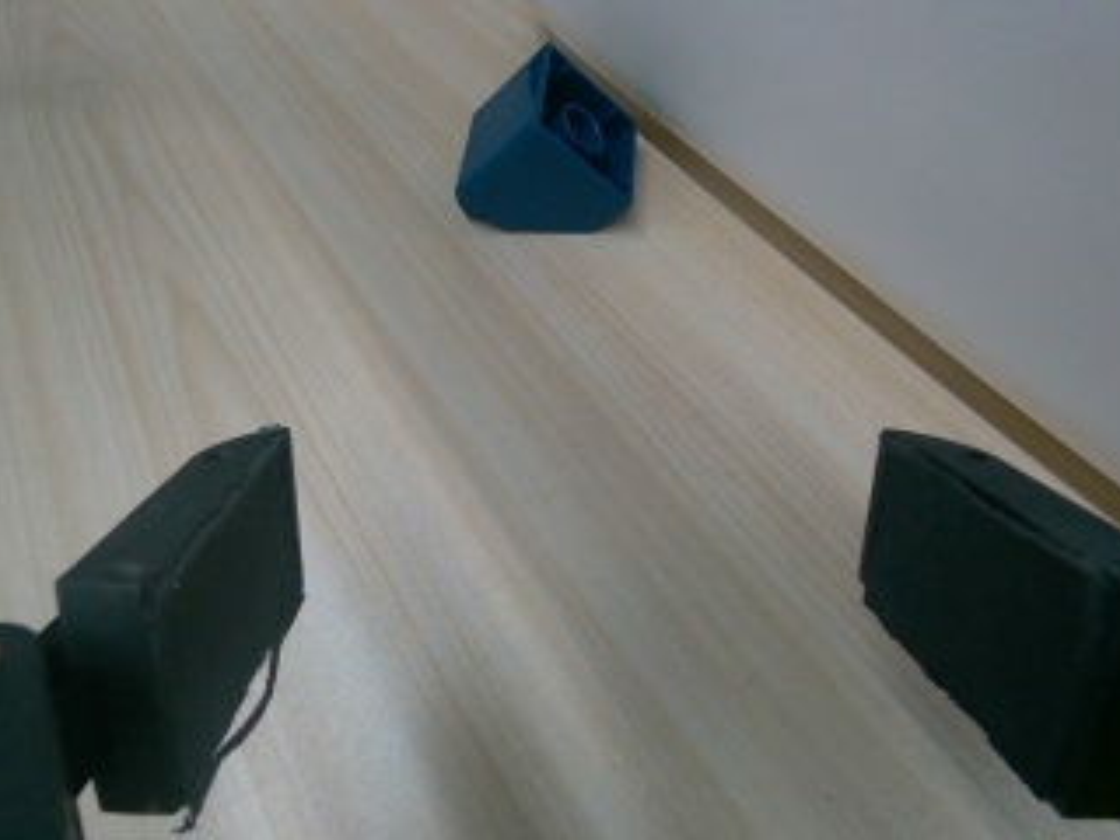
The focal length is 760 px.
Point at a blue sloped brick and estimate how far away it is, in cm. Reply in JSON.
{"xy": [551, 148], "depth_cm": 17.2}
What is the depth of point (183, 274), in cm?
19.6
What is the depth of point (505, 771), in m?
0.124
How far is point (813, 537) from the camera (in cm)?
13.9
